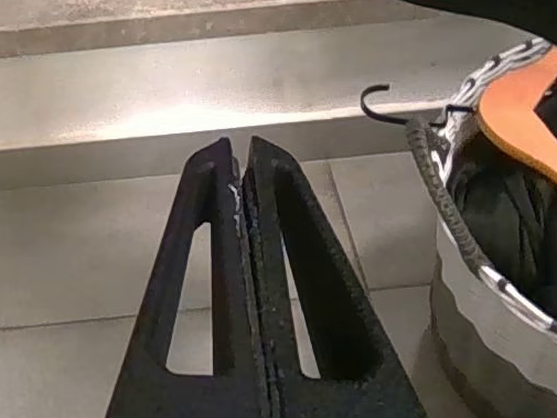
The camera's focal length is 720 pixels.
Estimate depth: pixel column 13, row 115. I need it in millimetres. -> 901
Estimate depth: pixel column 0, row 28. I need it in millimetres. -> 793
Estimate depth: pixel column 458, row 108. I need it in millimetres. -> 635
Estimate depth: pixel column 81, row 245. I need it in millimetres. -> 905
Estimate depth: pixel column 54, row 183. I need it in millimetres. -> 968
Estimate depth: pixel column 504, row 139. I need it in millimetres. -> 607
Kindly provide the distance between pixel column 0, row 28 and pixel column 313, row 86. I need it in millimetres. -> 402
